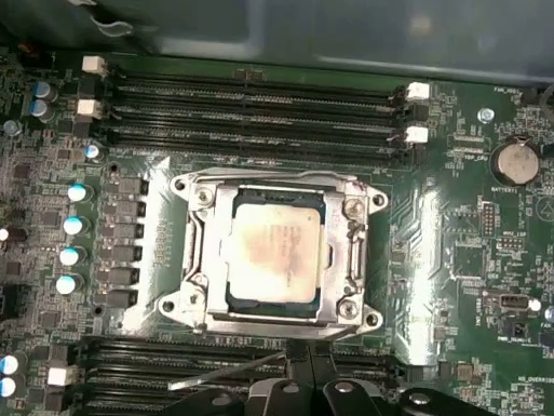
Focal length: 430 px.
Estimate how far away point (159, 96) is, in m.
0.203
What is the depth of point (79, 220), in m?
0.190
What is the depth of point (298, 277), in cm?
19.2
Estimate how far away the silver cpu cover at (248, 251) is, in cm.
19.5
